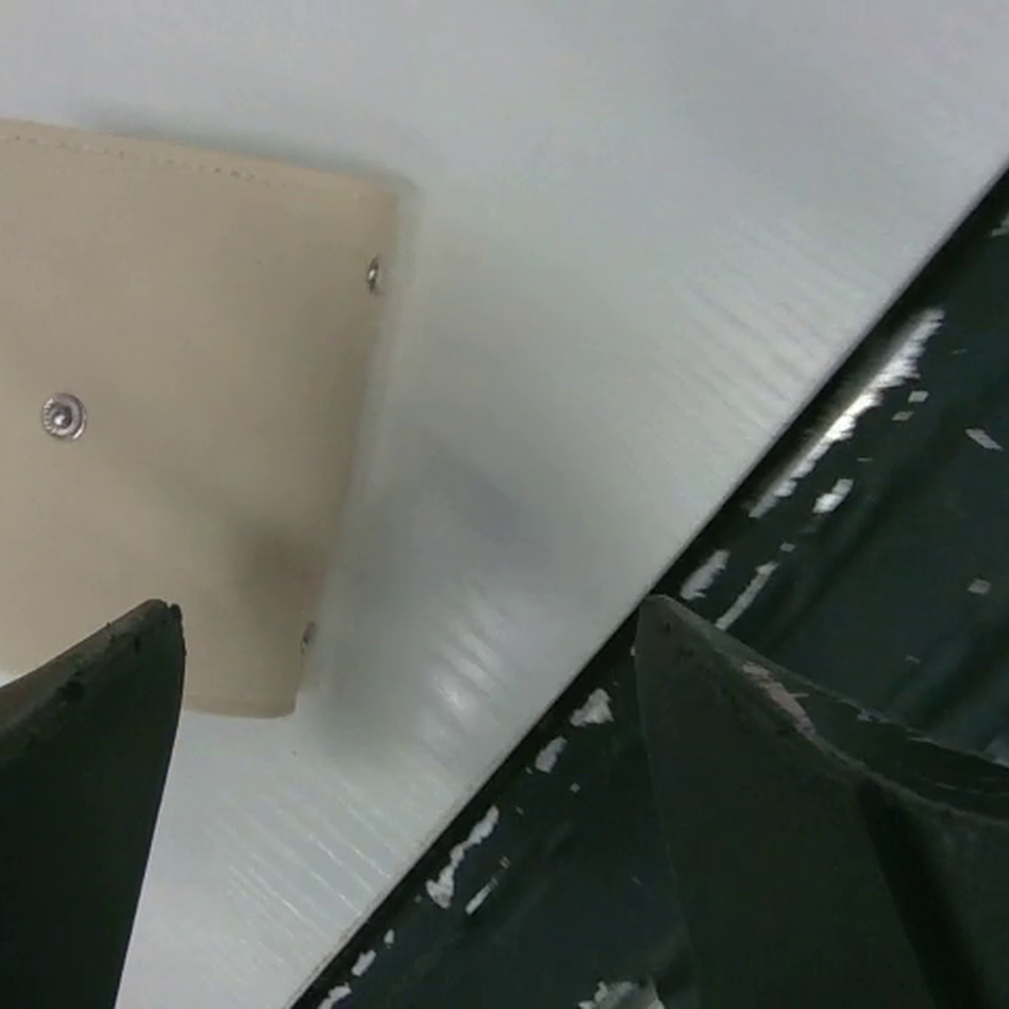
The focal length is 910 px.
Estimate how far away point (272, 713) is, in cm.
17.8
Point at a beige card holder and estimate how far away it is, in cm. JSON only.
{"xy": [146, 352], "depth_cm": 17.2}
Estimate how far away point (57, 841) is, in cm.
9.5
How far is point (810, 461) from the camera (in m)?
0.166
